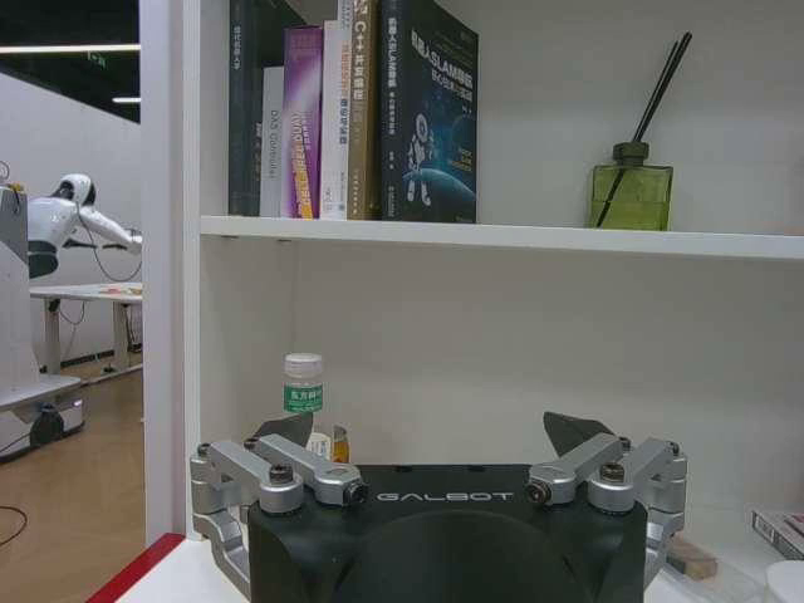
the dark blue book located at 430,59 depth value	54 cm
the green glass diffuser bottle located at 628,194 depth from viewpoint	59 cm
